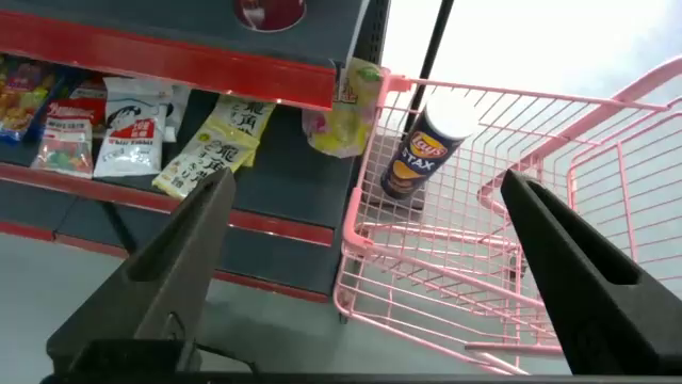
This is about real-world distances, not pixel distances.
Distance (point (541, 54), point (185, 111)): 158.1 cm
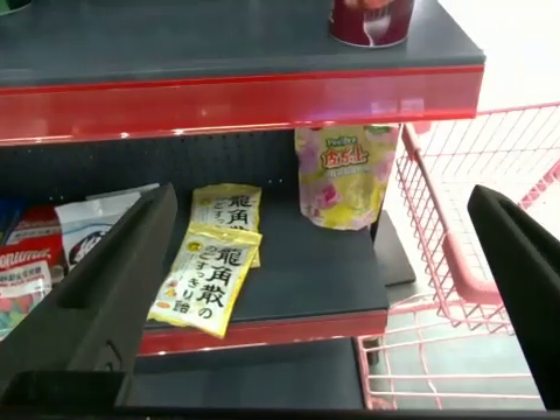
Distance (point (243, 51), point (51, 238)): 54.7 cm
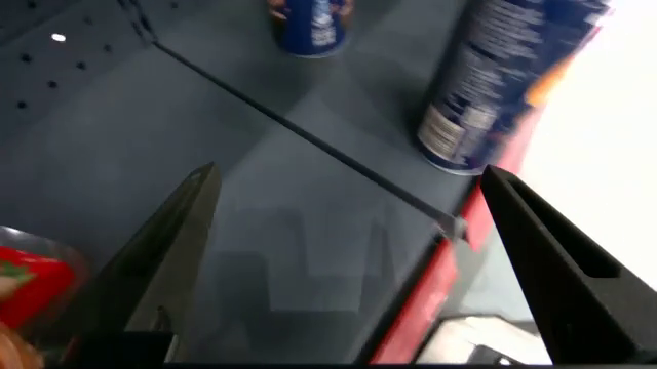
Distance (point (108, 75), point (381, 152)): 23.7 cm
